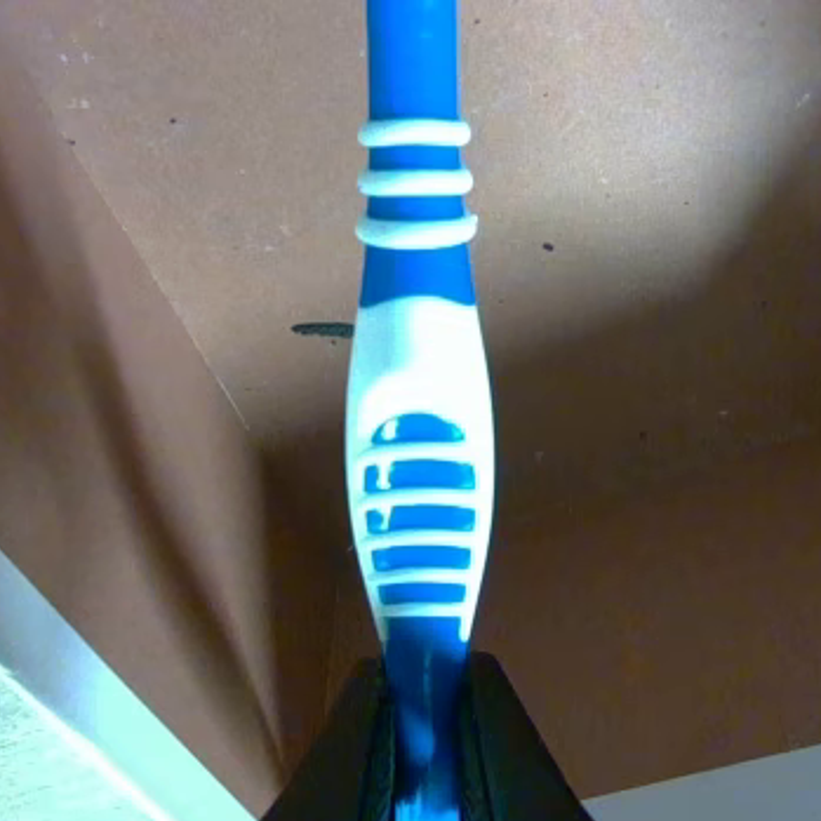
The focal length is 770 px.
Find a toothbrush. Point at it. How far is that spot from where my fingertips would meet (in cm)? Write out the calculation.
Where the fingertips would meet: pixel (426, 695), depth ≈ 9.5 cm
Toothbrush: pixel (419, 434), depth ≈ 7.7 cm
Forward = object depth - fingertip depth = 7.7 - 9.5 = -1.8 cm
Right of the fingertips ≈ 0.0 cm
Down from the fingertips ≈ -3.3 cm
Total distance = sqrt(forward^2 + right^2 + down^2) = sqrt((-1.8)^2 + 0.0^2 + (-3.3)^2) = 3.8 cm
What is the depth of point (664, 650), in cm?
15.4
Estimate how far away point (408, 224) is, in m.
0.073
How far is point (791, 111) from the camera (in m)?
0.147
